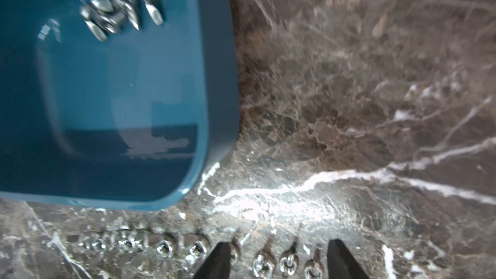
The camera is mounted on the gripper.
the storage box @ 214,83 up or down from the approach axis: Up.
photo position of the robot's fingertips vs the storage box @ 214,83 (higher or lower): Lower.
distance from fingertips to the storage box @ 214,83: 8.6 cm.
